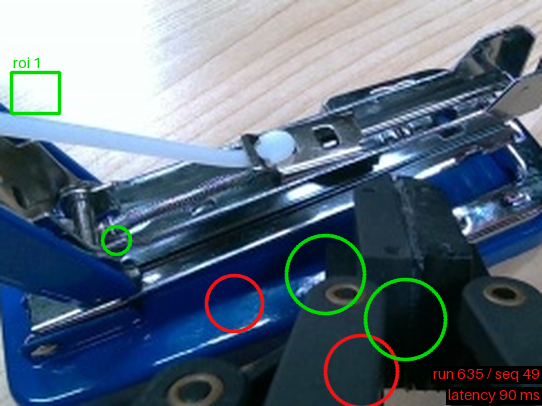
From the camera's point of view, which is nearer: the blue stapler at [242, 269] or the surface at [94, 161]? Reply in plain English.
The blue stapler at [242, 269], it seems.

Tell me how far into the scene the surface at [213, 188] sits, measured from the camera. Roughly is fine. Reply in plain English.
The surface at [213, 188] sits about 10 cm away.

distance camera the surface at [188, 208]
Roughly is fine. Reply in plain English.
I'd say 10 cm.

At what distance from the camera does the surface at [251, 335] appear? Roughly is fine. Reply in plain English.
It's 10 cm away.

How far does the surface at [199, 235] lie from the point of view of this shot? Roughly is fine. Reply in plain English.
It's 10 cm away.

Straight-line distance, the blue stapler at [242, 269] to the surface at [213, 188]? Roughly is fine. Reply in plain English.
It's about 2 cm.

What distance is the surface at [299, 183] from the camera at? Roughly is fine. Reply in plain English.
I'd say 10 cm.

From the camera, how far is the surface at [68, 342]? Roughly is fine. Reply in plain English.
10 cm from the camera.

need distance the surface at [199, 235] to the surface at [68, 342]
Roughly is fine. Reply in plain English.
About 3 cm.

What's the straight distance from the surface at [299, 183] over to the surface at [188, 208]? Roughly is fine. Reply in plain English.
Just about 2 cm.

